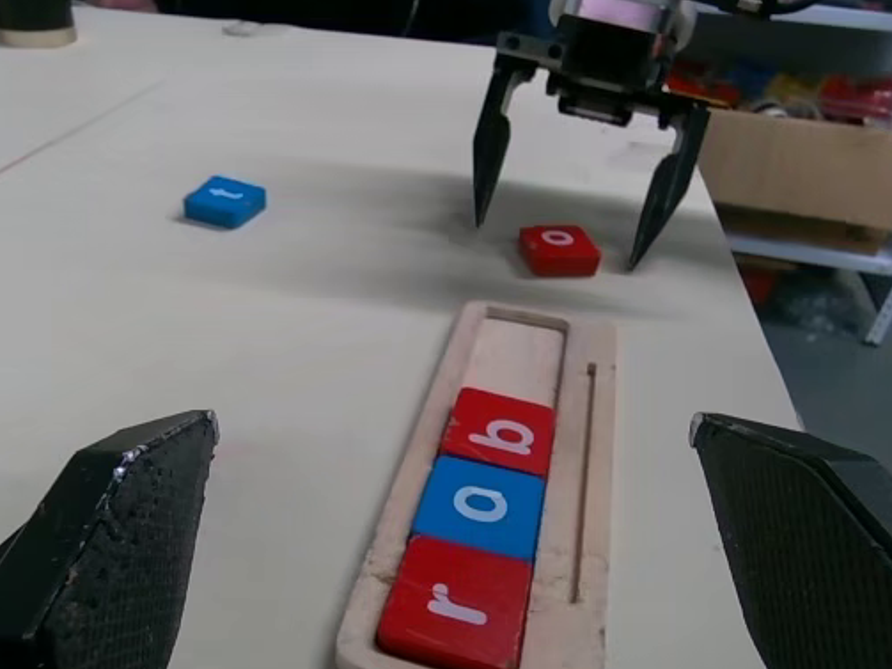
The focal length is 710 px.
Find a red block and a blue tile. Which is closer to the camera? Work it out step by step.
Red block: pixel (453, 618), depth ≈ 16.0 cm
Blue tile: pixel (476, 506), depth ≈ 18.9 cm
Compare the depths: 16.0 < 18.9
Closer: red block
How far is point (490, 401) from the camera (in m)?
0.223
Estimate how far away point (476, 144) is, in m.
0.334
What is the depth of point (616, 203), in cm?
39.1
